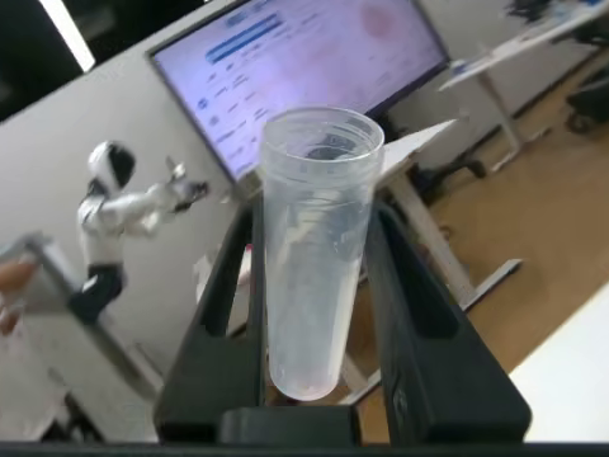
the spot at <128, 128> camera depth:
2.84m
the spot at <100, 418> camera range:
1.66m
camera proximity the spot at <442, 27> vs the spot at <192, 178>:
the spot at <192, 178>
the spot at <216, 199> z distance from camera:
3.06m
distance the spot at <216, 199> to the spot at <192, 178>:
0.24m
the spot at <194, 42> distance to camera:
2.73m
